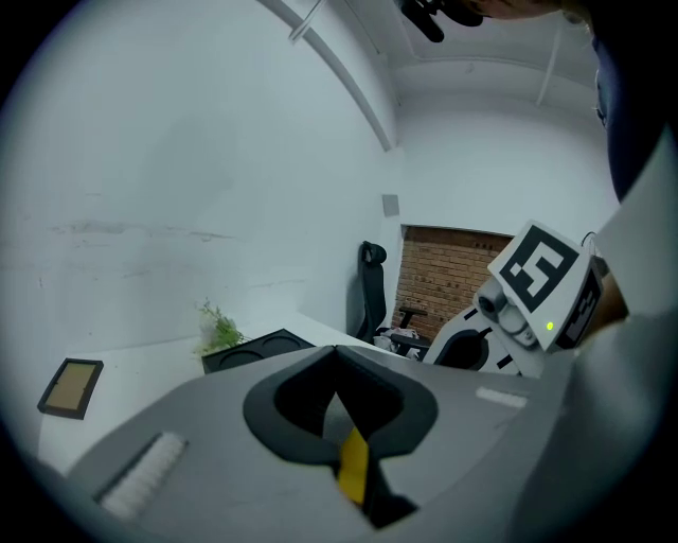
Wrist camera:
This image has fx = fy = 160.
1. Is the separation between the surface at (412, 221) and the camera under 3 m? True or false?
true
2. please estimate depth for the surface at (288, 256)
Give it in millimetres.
That's 615 mm.
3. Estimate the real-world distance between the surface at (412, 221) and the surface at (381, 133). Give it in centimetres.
About 84.4 cm, straight-line.
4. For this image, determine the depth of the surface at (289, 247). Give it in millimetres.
Maybe 611 mm.
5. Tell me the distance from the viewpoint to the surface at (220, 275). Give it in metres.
I'd estimate 0.404 m.
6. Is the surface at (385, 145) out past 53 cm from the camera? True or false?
true
